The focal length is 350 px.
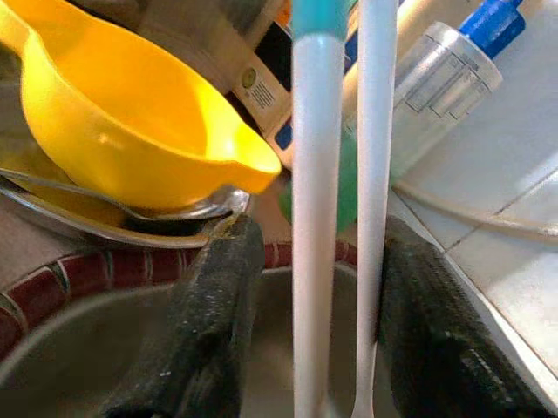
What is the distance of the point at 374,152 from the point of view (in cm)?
7.1

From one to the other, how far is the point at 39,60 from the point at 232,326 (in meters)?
0.128

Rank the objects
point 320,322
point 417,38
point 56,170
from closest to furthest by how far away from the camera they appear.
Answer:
point 320,322, point 56,170, point 417,38

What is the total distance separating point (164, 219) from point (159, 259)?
0.021 meters

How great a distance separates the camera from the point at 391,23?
6.6 cm

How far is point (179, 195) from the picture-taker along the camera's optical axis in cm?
16.4

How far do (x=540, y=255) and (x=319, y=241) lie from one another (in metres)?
0.359

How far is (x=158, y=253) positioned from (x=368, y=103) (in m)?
0.133

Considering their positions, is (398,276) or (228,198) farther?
(228,198)

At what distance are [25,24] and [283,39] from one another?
213 millimetres

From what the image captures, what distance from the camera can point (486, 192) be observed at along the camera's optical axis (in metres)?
0.359

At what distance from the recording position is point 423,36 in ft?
0.765

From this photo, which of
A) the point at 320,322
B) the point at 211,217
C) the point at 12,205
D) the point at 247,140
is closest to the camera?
the point at 320,322

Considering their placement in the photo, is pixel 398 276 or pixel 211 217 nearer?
pixel 398 276

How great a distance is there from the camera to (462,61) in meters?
0.214

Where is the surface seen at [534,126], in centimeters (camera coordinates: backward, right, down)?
(-33.9, 24.6, -7.5)

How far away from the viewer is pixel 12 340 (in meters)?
0.117

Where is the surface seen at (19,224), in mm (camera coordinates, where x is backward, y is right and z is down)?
(-138, -103, 8)

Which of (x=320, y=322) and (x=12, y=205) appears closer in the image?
(x=320, y=322)

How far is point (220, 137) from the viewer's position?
0.218 meters

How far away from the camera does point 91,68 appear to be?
7.33 inches

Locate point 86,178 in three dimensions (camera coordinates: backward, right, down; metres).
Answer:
(-0.145, -0.080, -0.011)

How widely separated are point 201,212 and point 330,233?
12.8 centimetres
